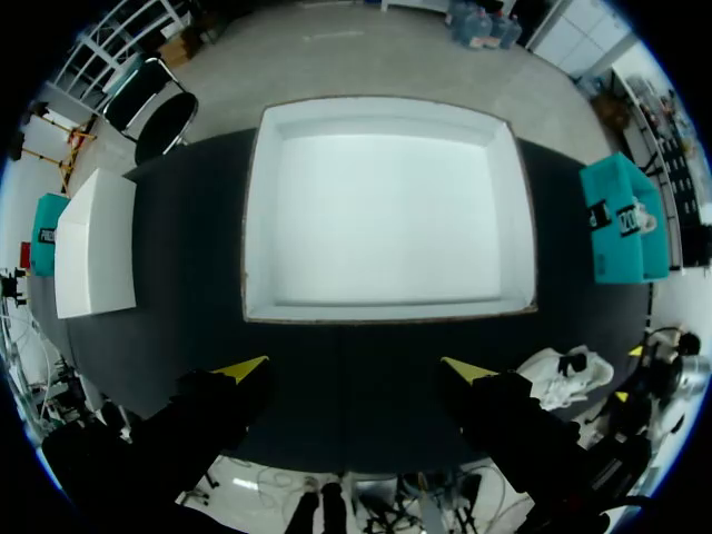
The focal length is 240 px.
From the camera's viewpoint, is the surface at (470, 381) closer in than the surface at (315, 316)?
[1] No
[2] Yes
2
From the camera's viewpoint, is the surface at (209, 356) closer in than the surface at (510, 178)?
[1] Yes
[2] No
2
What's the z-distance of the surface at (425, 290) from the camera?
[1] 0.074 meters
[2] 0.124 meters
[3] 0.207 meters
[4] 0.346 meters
4
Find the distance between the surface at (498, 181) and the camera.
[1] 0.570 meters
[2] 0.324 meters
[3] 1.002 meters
2
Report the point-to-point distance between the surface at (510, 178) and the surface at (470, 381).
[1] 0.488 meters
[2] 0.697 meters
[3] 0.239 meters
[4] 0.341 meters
4
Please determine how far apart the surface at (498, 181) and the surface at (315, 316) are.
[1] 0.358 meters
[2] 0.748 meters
1
